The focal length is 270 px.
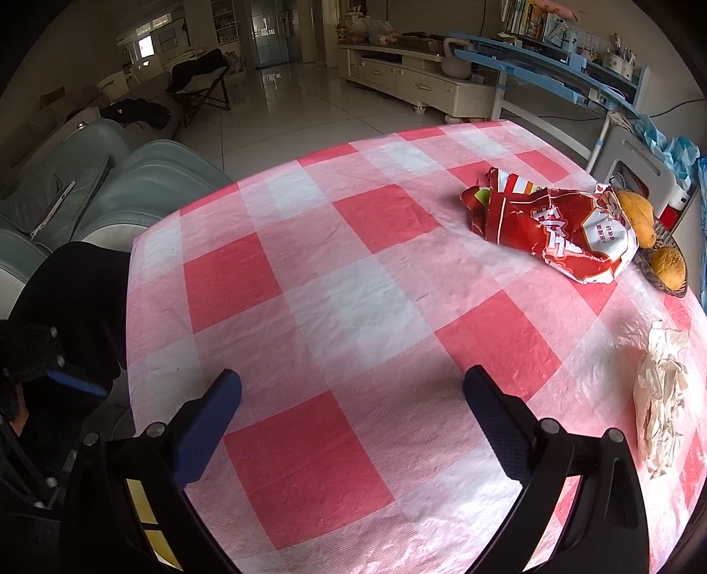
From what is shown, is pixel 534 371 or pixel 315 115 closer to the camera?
pixel 534 371

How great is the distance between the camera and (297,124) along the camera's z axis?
1.36 metres

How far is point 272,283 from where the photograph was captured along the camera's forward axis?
0.15 m

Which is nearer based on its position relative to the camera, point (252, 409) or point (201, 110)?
point (252, 409)

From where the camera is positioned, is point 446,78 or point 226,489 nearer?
point 226,489

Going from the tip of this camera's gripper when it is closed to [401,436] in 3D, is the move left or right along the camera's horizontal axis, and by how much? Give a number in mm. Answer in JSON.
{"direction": "right", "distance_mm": 19}

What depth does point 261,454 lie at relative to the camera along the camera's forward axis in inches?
3.81

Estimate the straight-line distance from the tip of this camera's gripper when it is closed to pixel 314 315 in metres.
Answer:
0.04

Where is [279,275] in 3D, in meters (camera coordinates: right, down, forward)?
(-0.042, -0.012, 0.149)

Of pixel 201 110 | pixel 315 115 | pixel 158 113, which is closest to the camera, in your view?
pixel 158 113

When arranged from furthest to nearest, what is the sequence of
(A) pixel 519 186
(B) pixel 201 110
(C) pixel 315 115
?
(B) pixel 201 110, (C) pixel 315 115, (A) pixel 519 186

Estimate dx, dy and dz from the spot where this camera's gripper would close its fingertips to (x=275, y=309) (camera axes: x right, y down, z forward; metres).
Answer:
(-0.042, -0.030, 0.008)

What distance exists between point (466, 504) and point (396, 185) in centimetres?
20.7

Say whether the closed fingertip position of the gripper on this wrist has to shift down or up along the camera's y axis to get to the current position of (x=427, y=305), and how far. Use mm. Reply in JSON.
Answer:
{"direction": "up", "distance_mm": 32}

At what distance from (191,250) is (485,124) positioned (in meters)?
0.35

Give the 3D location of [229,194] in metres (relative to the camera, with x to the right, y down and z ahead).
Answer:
(-0.102, -0.085, 0.196)

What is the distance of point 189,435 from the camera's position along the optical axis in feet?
0.19

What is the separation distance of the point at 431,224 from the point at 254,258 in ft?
0.38

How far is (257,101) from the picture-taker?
182.0 centimetres

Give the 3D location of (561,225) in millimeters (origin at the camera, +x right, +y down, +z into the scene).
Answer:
(145, -50, 143)

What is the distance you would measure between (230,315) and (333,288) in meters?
0.06

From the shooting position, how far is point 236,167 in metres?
1.11

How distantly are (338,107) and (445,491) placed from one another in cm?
195.9

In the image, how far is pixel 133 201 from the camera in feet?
1.18

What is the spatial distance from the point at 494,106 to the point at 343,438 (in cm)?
159.7

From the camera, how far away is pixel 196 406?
0.247 feet

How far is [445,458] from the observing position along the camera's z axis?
0.309 ft
